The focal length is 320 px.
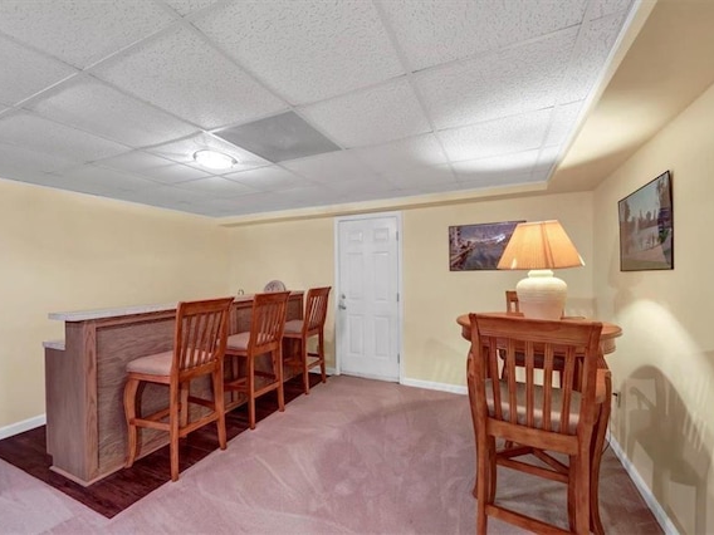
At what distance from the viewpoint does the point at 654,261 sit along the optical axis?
177 centimetres

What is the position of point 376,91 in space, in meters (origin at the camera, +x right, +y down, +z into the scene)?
(0.09, -0.83, 1.51)

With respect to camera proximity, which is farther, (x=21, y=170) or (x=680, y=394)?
(x=21, y=170)

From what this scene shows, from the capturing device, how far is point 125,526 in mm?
1644

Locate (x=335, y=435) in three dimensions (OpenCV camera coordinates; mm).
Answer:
(-174, 1324, 2556)

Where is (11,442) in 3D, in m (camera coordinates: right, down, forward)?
(-2.72, 1.38, 2.54)

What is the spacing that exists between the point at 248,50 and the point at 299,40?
210mm

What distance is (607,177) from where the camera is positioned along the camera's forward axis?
259 centimetres

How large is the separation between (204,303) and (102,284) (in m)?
2.16

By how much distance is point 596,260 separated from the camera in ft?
9.71

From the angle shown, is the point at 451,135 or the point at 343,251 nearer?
the point at 451,135

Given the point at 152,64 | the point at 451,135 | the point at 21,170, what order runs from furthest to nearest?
1. the point at 21,170
2. the point at 451,135
3. the point at 152,64

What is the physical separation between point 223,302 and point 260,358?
148 cm

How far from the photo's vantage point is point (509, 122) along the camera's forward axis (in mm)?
1841

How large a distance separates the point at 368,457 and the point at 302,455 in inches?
18.4

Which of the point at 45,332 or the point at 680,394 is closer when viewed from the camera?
the point at 680,394

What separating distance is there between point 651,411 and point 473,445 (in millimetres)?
1103

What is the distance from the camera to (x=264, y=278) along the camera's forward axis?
4.66 m

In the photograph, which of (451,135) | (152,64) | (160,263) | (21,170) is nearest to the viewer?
(152,64)

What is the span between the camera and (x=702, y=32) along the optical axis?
1008 mm

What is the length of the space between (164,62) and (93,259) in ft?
9.47

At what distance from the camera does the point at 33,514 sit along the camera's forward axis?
1737 mm

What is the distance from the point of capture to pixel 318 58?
1.28m
